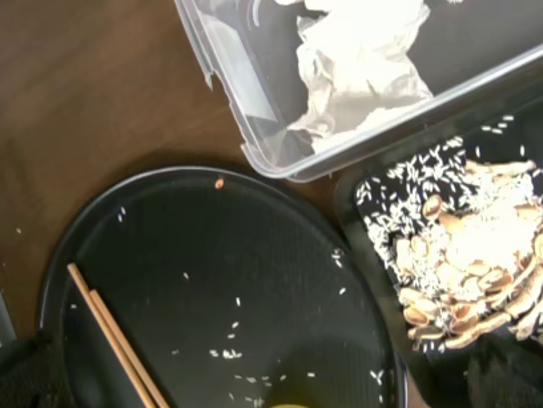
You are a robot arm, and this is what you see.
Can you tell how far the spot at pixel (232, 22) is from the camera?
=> 340 millimeters
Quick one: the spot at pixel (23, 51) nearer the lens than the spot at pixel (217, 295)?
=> No
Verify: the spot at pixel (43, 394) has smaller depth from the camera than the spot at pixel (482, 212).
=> Yes
